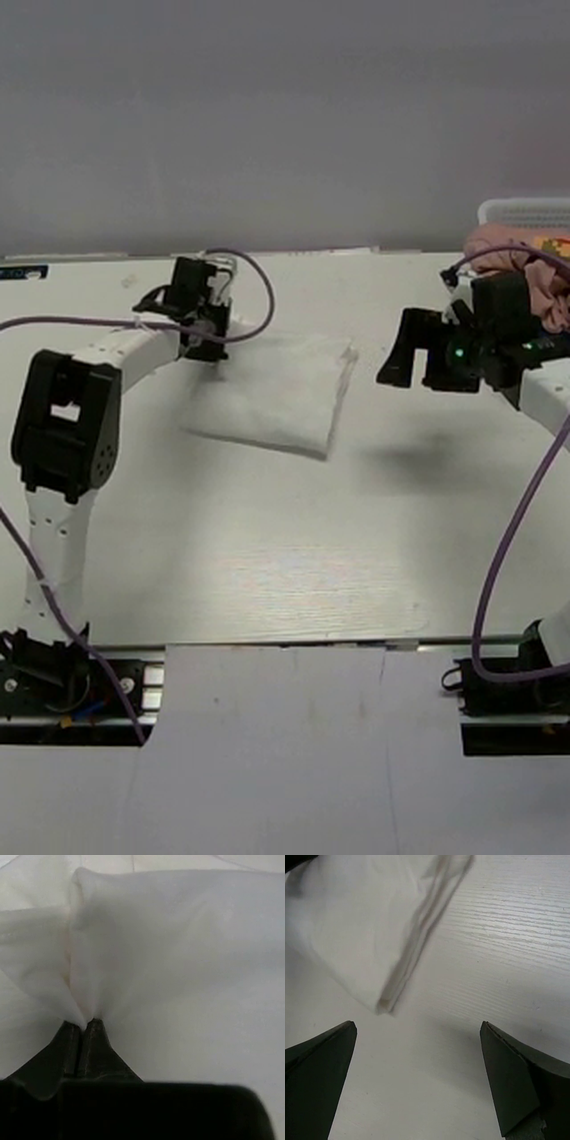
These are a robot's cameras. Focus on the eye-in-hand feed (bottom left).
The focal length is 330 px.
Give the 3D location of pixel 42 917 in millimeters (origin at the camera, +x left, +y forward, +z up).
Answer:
(44, 139, 35)

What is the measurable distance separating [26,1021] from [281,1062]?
0.427 ft

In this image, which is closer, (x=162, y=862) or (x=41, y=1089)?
(x=41, y=1089)

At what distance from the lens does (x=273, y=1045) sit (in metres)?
0.176

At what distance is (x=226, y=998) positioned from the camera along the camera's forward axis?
169 millimetres

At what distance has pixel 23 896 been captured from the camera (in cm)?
13.7

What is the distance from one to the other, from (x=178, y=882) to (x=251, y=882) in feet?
0.113

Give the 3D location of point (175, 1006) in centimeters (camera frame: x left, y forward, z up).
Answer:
(-1.6, 16.6, -0.4)

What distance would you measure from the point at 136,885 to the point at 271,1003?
0.294 ft

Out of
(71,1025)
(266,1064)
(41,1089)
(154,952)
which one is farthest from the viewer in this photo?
(266,1064)

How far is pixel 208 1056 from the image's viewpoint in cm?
17.2

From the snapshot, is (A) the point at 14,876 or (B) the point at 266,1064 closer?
(A) the point at 14,876

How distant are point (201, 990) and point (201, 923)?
0.033 m

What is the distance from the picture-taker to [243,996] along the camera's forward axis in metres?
0.170

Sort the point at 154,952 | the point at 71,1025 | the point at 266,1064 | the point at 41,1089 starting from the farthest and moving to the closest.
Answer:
the point at 266,1064 → the point at 154,952 → the point at 71,1025 → the point at 41,1089

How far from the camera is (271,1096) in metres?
0.181

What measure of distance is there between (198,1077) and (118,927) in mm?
86

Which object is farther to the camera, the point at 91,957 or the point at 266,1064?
the point at 266,1064

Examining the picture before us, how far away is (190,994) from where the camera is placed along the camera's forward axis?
0.542 feet

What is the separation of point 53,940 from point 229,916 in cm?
8.1

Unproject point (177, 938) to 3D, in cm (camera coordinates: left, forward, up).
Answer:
(-1.5, 15.3, 2.7)

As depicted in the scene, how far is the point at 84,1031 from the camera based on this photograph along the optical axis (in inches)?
4.88

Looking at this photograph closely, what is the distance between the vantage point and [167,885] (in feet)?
0.477
